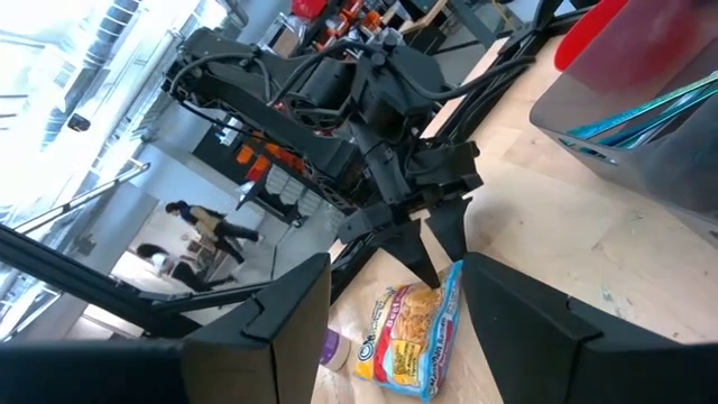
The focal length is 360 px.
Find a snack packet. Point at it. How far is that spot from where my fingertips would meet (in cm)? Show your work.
Where the fingertips would meet: at (396, 267), depth ≈ 10.9 cm
Snack packet: at (405, 351), depth ≈ 33.5 cm
Ahead = object depth − fingertip depth = 33.5 − 10.9 = 22.6 cm
Right of the fingertips ≈ 3.0 cm
Down from the fingertips ≈ 11.7 cm
Distance = √(ahead² + right² + down²) = √(22.6² + 3.0² + 11.7²) = 25.6 cm
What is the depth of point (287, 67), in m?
0.392
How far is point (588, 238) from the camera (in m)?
0.296
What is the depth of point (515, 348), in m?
0.076
